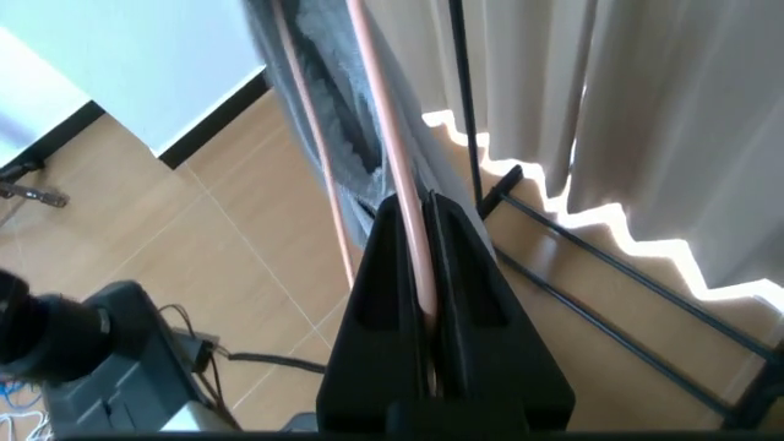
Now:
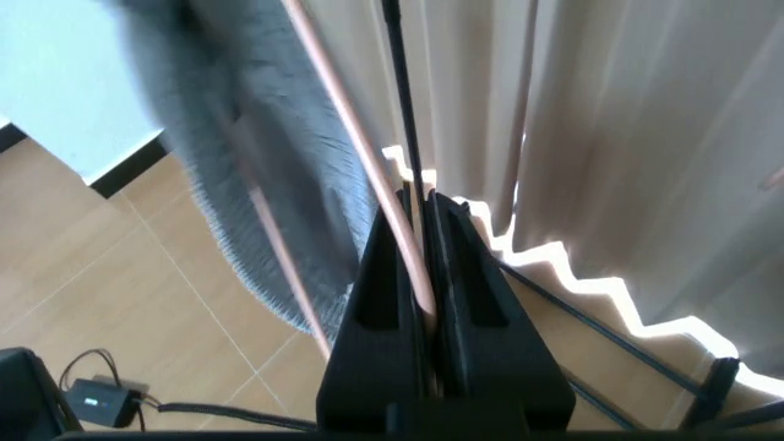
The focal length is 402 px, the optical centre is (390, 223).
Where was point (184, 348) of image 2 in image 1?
[249, 305]
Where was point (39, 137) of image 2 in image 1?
[115, 113]
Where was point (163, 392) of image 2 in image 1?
[232, 343]
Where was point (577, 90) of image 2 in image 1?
[645, 34]
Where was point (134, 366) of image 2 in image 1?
[205, 320]
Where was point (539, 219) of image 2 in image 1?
[597, 181]
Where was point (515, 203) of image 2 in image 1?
[571, 163]
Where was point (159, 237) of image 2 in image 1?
[222, 203]
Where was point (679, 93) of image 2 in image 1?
[764, 28]
